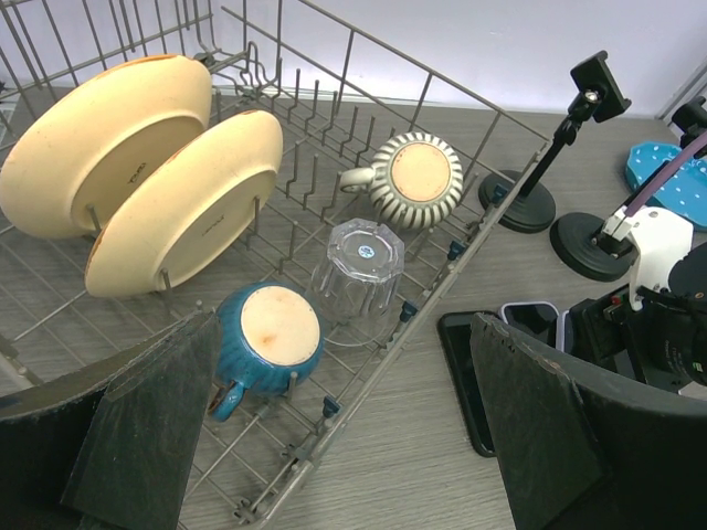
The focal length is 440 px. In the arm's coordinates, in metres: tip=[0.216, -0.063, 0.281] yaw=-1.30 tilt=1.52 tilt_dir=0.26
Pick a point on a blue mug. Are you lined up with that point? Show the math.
Blue mug: pixel (273, 337)
Spot straight below the gripper: (292, 472)
Error right in the image: about -0.025 m
Error up in the image: about 0.067 m
Image right, in the arm's axes = (cos(yaw), sin(yaw)) = (cos(-1.30), sin(-1.30)) = (0.267, -0.964)
Image up, in the arm's axes = (-sin(yaw), cos(yaw)) = (0.964, 0.267)
Move = error right * image right + error up * image up = -0.025 * (0.267, -0.964) + 0.067 * (0.964, 0.267) = (0.058, 0.042) m
Goal = tip + move = (0.216, -0.063) + (0.058, 0.042) = (0.274, -0.021) m
Length of the move = sqrt(0.058^2 + 0.042^2) = 0.072 m
Lined up (within 0.02 m)? 0.072 >= 0.02, so no
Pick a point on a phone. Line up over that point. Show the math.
Phone: pixel (455, 325)
Spot straight below the gripper: (292, 472)
Error right in the image: about 0.163 m
Error up in the image: about 0.154 m
Image right, in the arm's axes = (cos(yaw), sin(yaw)) = (cos(-1.30), sin(-1.30)) = (0.267, -0.964)
Image up, in the arm's axes = (-sin(yaw), cos(yaw)) = (0.964, 0.267)
Move = error right * image right + error up * image up = 0.163 * (0.267, -0.964) + 0.154 * (0.964, 0.267) = (0.192, -0.116) m
Goal = tip + move = (0.216, -0.063) + (0.192, -0.116) = (0.408, -0.179) m
Length of the move = sqrt(0.192^2 + (-0.116)^2) = 0.224 m
Lined up already (within 0.02 m)? 0.224 >= 0.02, so no
